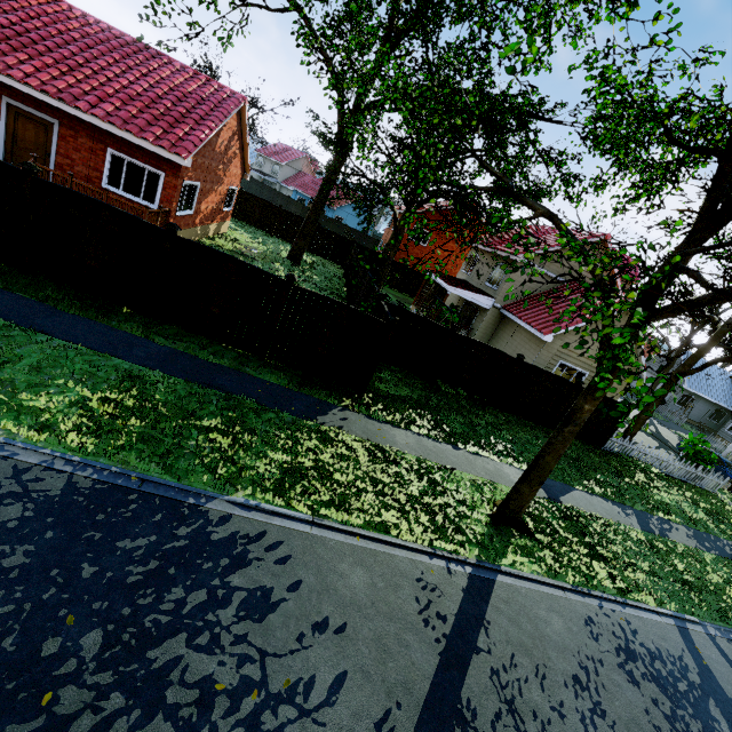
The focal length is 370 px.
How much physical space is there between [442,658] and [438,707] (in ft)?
2.08

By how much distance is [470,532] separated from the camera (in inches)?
314

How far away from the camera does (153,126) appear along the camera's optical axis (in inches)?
527

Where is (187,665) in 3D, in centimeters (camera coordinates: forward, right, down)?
(397, -194, 325)

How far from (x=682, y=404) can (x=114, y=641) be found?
5118 cm

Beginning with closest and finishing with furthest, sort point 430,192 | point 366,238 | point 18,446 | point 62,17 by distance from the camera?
point 18,446, point 430,192, point 62,17, point 366,238

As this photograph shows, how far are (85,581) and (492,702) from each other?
5.47 meters

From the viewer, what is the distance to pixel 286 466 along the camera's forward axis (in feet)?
23.9

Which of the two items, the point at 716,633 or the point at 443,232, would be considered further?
the point at 443,232

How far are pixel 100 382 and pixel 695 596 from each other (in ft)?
49.6

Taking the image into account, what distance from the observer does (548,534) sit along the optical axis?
360 inches

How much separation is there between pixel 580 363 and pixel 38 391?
21.6 m

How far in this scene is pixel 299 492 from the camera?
685cm

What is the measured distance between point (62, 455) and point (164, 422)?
5.11ft

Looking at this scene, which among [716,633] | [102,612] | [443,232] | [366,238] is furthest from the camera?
[366,238]

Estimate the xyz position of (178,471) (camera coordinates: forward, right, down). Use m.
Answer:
(6.15, -3.14, 1.78)

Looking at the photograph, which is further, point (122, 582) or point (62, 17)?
point (62, 17)

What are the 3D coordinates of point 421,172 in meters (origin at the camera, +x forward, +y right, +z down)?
(7.52, 1.14, -3.98)

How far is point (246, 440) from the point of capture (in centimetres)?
736

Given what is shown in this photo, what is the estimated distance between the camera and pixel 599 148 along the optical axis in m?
19.5

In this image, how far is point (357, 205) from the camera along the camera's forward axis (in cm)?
1773

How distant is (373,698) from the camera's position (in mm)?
4453
